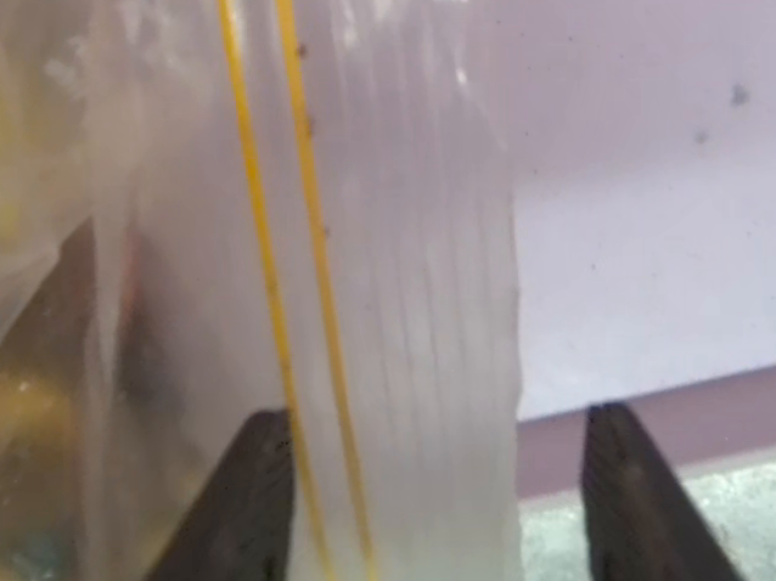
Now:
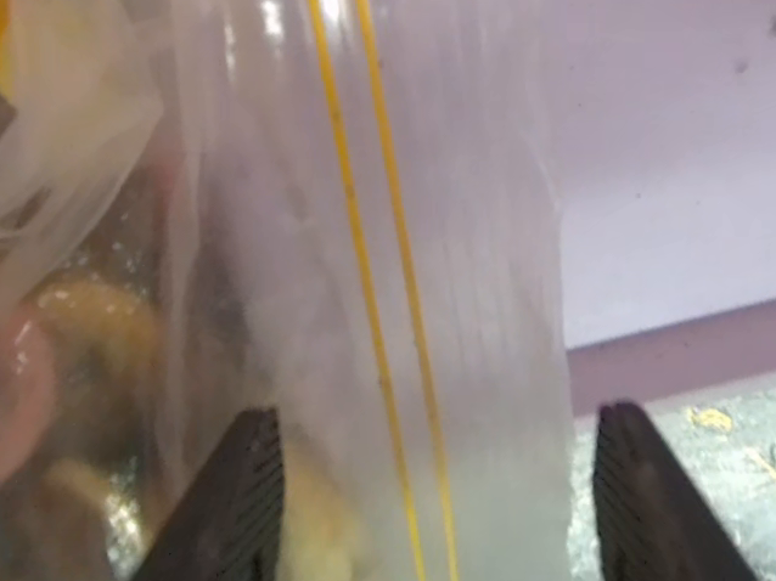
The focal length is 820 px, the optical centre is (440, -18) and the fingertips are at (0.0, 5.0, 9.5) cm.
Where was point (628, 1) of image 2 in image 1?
[585, 62]
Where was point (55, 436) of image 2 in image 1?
out of view
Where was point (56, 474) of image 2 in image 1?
out of view
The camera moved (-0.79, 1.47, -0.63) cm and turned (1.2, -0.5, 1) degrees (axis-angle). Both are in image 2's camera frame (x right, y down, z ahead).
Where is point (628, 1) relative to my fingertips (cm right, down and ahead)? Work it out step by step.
In image 1: (585, 62)
Lens distortion: small
With the camera's turn undone = (585, 62) rotated by (-1.2, 0.5, -1) degrees = (594, 77)
Parallax in y = 77 − 1 = 76 px
Pixels from centre = 77 − (-18) = 95 px
Depth = (focal length × move down − pixels from centre × move ahead) / parallax = (820 × 1.47 − 95 × (-0.63)) / 76 = (1205.4 − (-59.85)) / 76 = 1265.25 / 76 = 16.6 cm
Right of the camera = (x − centre x) × depth / focal length = (628 − 440) × 16.6 / 820 = 3.8 cm
Down from the camera = (y − centre y) × depth / focal length = (1 − (-18)) × 16.6 / 820 = 0.4 cm
Offset = (right, down, depth) − fingertips = (3.8, 0.4, 16.6) − (0.0, 5.0, 9.5) = (3.8, -4.6, 7.1) cm
Between the fingers? no
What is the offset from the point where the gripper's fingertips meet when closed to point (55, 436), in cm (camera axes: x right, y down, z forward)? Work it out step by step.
In image 1: out of view, so can't triangulate
Depth ≈ 12.8 cm
Right of the camera ≈ -6.0 cm
Down from the camera ≈ 6.7 cm
Offset = (right, down, depth) − fingertips = (-6.0, 6.7, 12.8) − (0.0, 5.0, 9.5) = (-6.0, 1.7, 3.3) cm
Between the fingers? no
